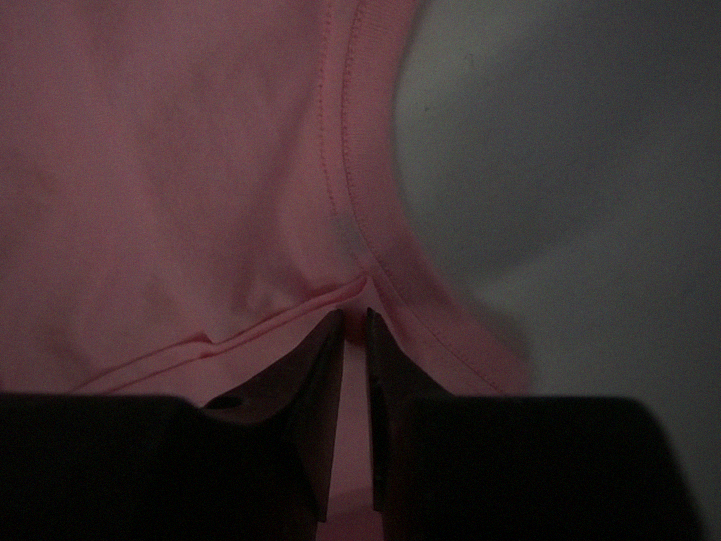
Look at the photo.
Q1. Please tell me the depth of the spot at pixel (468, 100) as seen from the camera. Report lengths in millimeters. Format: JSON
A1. {"value_mm": 136}

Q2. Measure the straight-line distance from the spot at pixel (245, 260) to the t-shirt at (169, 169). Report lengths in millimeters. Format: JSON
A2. {"value_mm": 35}

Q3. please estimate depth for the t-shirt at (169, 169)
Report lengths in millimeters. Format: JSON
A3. {"value_mm": 127}

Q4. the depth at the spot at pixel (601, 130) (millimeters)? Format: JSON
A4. {"value_mm": 140}

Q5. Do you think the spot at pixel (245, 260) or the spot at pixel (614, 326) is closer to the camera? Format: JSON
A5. {"value": "spot at pixel (245, 260)"}

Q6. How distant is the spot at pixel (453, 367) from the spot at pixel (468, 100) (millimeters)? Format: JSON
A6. {"value_mm": 97}

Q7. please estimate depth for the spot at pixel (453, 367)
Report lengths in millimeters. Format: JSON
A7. {"value_mm": 171}

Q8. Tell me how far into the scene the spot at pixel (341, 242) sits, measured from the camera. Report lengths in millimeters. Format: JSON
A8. {"value_mm": 151}

